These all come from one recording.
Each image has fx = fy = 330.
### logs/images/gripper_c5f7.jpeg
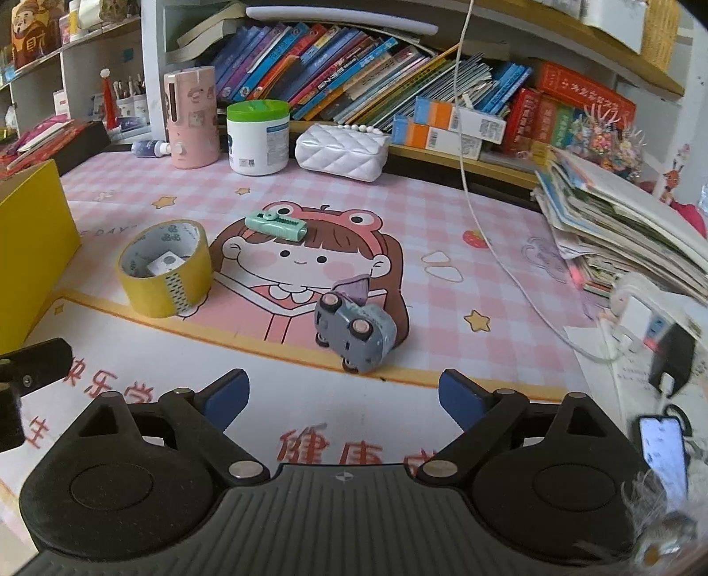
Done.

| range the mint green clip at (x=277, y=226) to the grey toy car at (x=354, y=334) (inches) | 6.8 |
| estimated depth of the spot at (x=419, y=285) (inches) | 12.0 |
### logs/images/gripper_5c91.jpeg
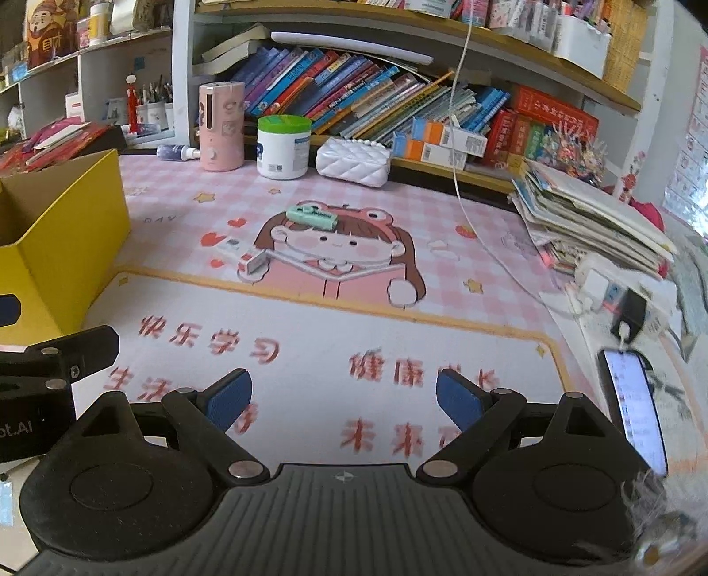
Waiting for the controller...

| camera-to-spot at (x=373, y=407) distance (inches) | 9.6 |
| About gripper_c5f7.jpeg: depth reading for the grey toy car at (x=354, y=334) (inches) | 8.3 |
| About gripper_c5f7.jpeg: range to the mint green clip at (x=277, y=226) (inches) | 13.1 |
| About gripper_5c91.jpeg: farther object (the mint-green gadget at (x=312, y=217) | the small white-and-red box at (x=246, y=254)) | mint-green gadget |
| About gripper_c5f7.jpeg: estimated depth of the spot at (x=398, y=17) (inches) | 14.9 |
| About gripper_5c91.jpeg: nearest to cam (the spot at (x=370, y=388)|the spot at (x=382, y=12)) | spot at (x=370, y=388) |
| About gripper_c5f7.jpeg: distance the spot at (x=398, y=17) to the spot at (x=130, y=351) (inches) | 22.3 |
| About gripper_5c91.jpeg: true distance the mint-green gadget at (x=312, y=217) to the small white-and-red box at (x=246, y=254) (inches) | 4.6 |
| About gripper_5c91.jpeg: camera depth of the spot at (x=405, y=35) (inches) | 20.0 |
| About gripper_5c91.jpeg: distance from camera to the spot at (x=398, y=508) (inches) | 1.8 |
